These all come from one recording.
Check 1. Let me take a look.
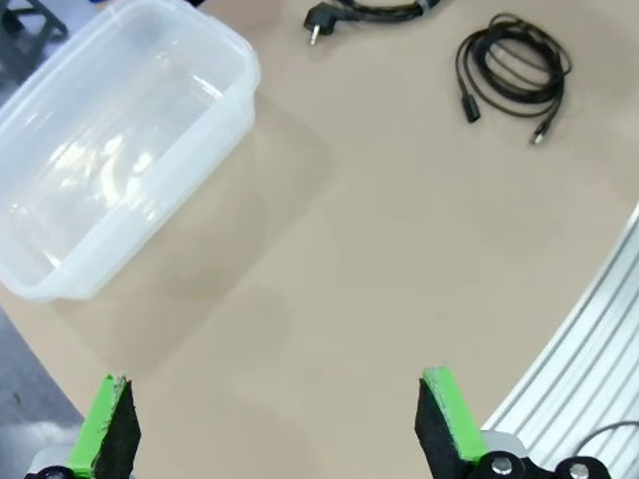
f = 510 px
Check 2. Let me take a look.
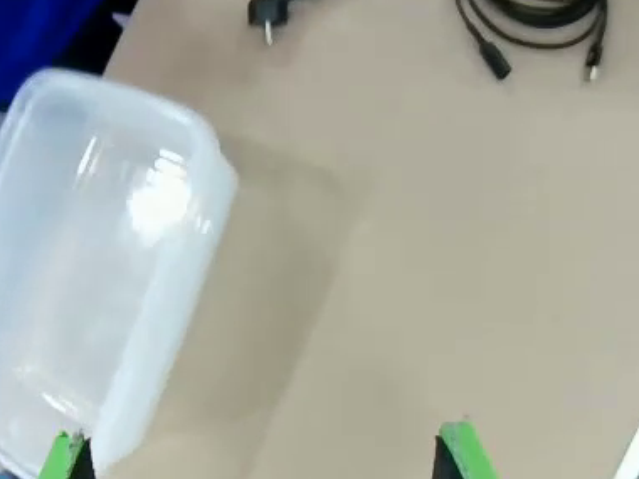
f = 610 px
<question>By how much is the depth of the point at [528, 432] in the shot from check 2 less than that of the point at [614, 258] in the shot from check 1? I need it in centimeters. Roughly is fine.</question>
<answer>18 centimeters</answer>
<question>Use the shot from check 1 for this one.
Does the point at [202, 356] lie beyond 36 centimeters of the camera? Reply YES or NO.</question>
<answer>YES</answer>
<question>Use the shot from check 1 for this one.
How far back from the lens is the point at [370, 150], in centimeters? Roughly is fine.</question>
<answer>56 centimeters</answer>
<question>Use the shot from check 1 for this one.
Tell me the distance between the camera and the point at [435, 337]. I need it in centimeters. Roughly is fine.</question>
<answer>49 centimeters</answer>
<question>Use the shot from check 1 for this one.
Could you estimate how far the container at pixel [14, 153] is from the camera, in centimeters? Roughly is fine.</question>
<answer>48 centimeters</answer>
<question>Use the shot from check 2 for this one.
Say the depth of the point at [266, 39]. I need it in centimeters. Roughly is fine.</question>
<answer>56 centimeters</answer>
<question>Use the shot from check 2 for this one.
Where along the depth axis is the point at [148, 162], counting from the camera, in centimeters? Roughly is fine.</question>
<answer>57 centimeters</answer>
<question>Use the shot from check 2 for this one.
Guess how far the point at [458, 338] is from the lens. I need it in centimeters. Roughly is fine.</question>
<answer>48 centimeters</answer>
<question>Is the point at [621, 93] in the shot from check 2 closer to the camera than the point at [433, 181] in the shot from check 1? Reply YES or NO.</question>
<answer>YES</answer>
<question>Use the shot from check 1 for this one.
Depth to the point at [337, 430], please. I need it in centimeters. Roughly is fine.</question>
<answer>47 centimeters</answer>
